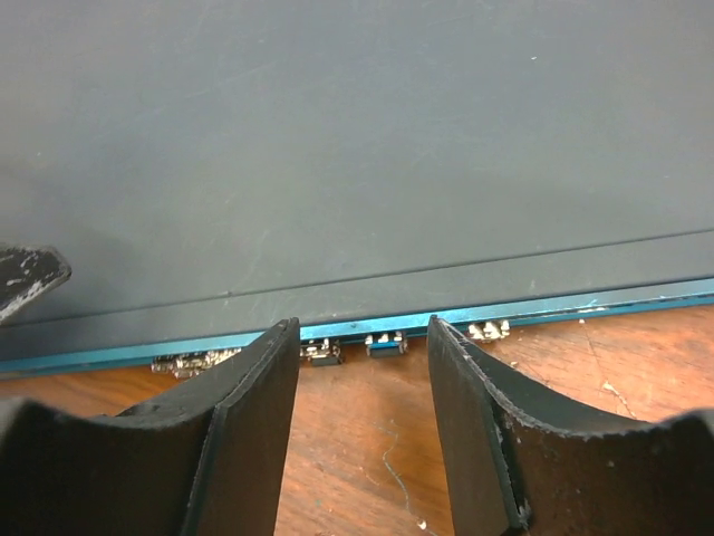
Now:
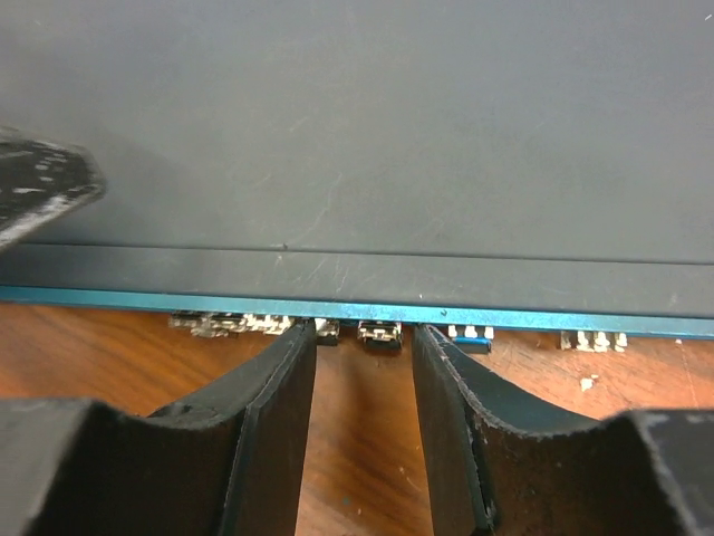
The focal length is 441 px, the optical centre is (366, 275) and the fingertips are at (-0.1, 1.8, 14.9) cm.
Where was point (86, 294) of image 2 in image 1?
[83, 355]
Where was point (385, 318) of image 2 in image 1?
[311, 337]
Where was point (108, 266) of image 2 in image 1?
[98, 330]
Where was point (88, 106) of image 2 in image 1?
[74, 211]
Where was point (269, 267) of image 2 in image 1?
[219, 311]
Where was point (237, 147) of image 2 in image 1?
[186, 223]
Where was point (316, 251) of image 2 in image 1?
[253, 293]
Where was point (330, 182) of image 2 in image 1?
[259, 237]
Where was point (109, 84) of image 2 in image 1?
[88, 192]
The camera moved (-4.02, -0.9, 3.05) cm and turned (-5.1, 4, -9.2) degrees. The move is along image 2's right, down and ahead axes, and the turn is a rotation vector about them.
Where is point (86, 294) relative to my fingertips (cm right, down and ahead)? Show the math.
In image 1: (83, 355)
Lens distortion: small
With the camera's turn undone = (83, 355) rotated by (5.1, -4, 9.2) degrees = (33, 268)
Shift in x = 33 - 86 = -53 px
Pixels from centre = 33 - 366 = -333 px
Depth = (focal length × move right - pixels from centre × move ahead) / shift = (441 × (-4.02) - (-333) × 3.05) / (-53) = (-1772.82 - (-1015.65)) / (-53) = -757.17 / (-53) = 14.3 cm
Right of the camera = (x - centre x) × depth / focal length = (86 - 366) × 14.3 / 441 = -9.1 cm
Down from the camera = (y - centre y) × depth / focal length = (294 - 275) × 14.3 / 441 = 0.6 cm
From the fingertips = (right, down, depth) - fingertips = (-9.1, 0.6, 14.3) - (-0.1, 1.8, 14.9) = (-9.0, -1.2, -0.6) cm
Is that point where the fingertips would close? no
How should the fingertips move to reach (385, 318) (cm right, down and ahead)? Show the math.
In image 1: (311, 337)
Lens distortion: small
With the camera's turn undone = (311, 337) rotated by (5.1, -4, 9.2) degrees = (274, 286)
Shift in x = 274 - 385 = -111 px
Pixels from centre = 274 - 366 = -92 px
Depth = (focal length × move right - pixels from centre × move ahead) / shift = (441 × (-4.02) - (-92) × 3.05) / (-111) = (-1772.82 - (-280.6)) / (-111) = -1492.22 / (-111) = 13.4 cm
Right of the camera = (x - centre x) × depth / focal length = (385 - 366) × 13.4 / 441 = 0.6 cm
Down from the camera = (y - centre y) × depth / focal length = (318 - 275) × 13.4 / 441 = 1.3 cm
From the fingertips = (right, down, depth) - fingertips = (0.6, 1.3, 13.4) - (-0.1, 1.8, 14.9) = (0.7, -0.5, -1.5) cm
Is that point where the fingertips would close? maybe
